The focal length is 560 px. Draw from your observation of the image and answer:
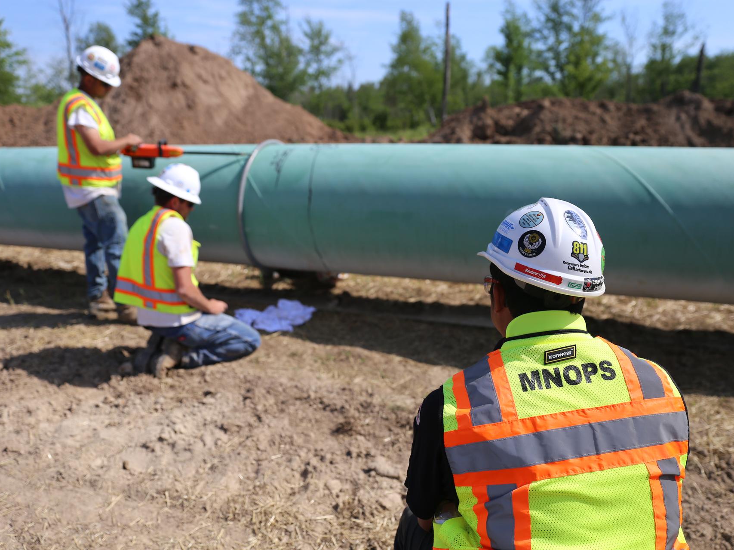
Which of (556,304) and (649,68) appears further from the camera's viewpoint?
(649,68)

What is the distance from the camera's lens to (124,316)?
4.38 meters

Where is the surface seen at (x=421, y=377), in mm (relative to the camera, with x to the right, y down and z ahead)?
(347, 654, 3540)

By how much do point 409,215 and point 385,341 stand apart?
3.12ft

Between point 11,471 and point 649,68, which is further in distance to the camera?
point 649,68

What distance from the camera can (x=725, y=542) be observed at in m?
2.25

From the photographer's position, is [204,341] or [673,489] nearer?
[673,489]

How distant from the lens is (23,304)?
5.04 meters

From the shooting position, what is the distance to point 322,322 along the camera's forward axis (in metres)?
4.43

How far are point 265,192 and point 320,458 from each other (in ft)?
7.19

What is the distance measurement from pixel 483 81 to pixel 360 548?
41059mm

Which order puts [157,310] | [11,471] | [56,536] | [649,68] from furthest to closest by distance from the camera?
1. [649,68]
2. [157,310]
3. [11,471]
4. [56,536]

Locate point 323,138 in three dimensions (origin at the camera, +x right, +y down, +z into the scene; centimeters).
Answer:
(-105, -332, 1355)

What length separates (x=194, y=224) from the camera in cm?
453

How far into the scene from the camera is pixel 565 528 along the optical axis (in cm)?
112

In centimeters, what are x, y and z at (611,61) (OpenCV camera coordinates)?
(1211, -1056, 2725)

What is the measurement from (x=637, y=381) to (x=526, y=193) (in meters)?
2.52

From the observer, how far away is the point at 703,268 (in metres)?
3.36

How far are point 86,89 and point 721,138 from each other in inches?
405

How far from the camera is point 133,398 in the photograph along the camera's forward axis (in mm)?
3316

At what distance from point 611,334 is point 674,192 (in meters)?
1.21

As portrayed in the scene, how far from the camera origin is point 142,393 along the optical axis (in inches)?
133

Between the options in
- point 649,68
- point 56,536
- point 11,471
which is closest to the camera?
point 56,536
